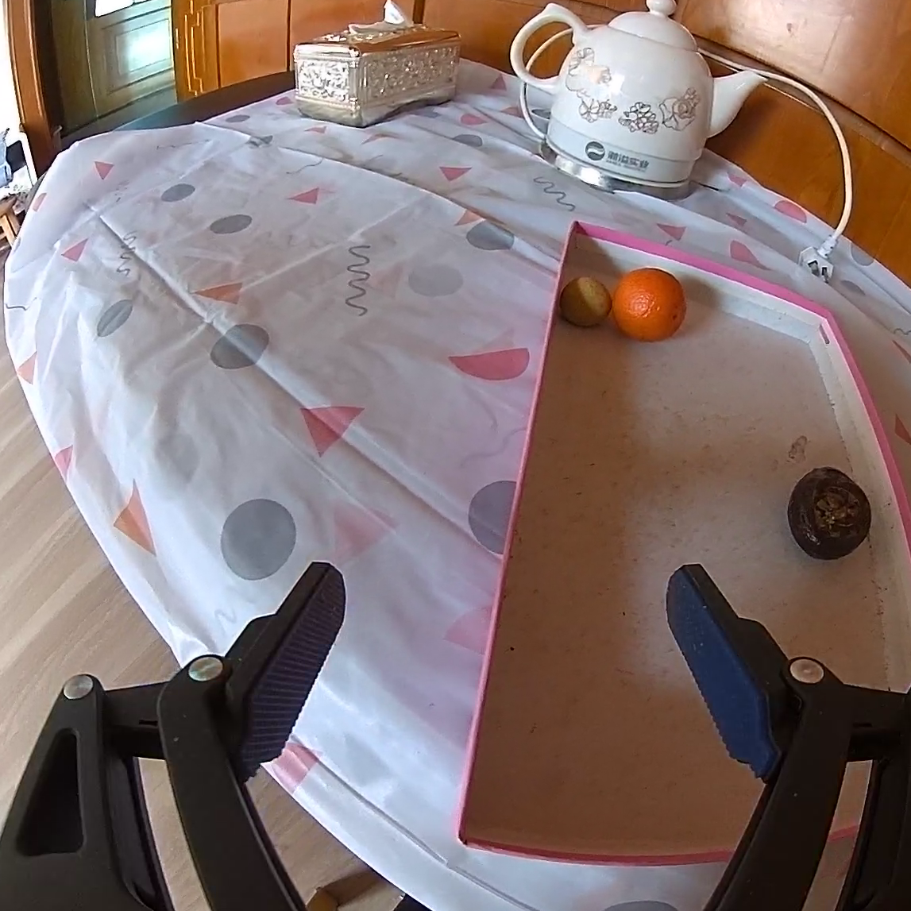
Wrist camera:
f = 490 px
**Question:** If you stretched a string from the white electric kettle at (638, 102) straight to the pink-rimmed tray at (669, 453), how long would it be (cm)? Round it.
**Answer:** 30

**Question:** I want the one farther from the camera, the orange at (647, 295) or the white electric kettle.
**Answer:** white electric kettle

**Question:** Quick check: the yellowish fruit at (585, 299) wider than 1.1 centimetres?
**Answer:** yep

